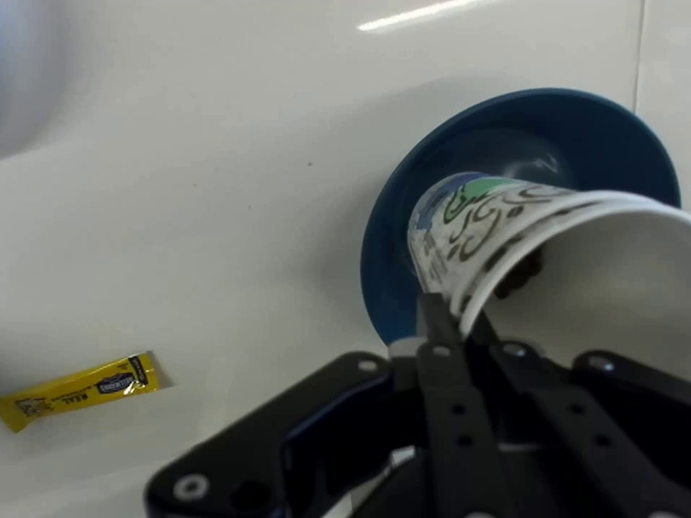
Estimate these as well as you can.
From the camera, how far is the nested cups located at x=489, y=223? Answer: 17 cm
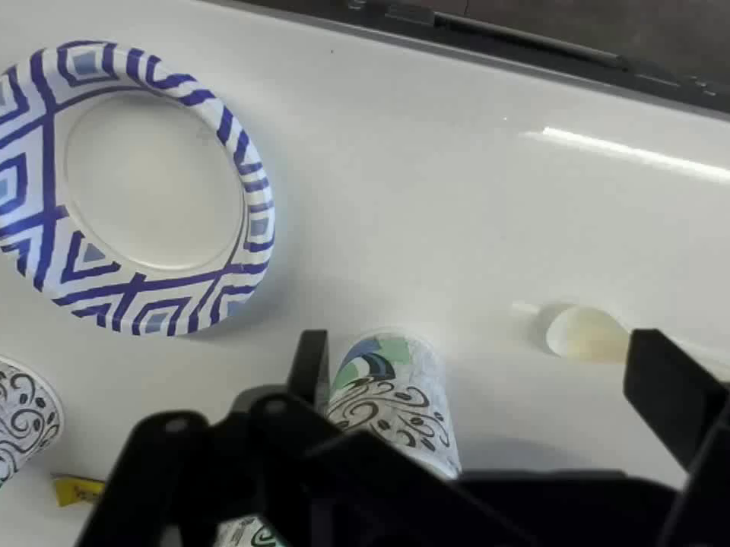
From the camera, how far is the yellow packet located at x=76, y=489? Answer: 42 cm
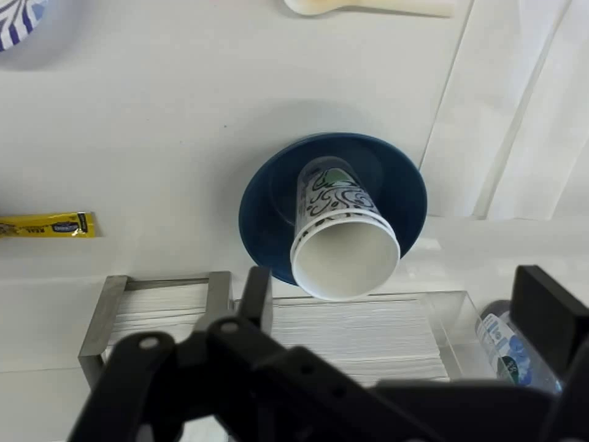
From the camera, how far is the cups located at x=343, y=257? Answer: 38 cm
